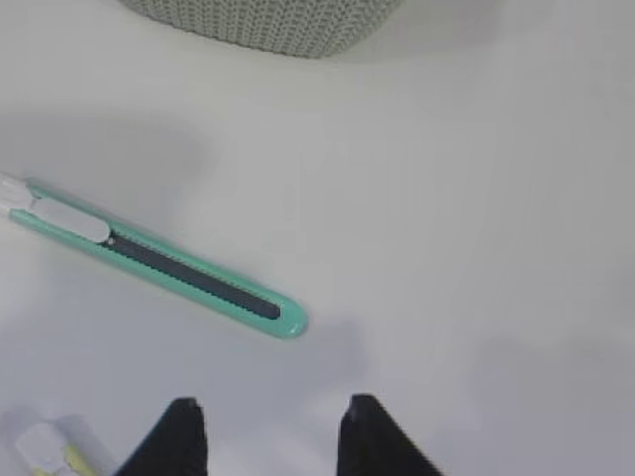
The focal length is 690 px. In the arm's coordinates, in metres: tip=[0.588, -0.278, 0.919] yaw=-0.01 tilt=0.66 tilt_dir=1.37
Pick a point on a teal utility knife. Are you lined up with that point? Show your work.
Teal utility knife: at (42, 210)
Going straight down, the gripper lands at: (209, 422)
Error right in the picture ~ -0.063 m
Error up in the picture ~ 0.077 m
Picture right, in the arm's axes = (cos(yaw), sin(yaw)) = (cos(-0.01), sin(-0.01)) = (1.000, -0.010)
Picture up, in the arm's axes = (-sin(yaw), cos(yaw)) = (0.010, 1.000)
Move = error right * picture right + error up * picture up = -0.063 * (1.000, -0.010) + 0.077 * (0.010, 1.000) = (-0.062, 0.078) m
Goal = tip + move = (0.588, -0.278) + (-0.062, 0.078) = (0.526, -0.200) m
Distance to move = sqrt((-0.062)**2 + 0.078**2) = 0.100 m
Lined up (within 0.02 m)? 0.100 >= 0.02, so no
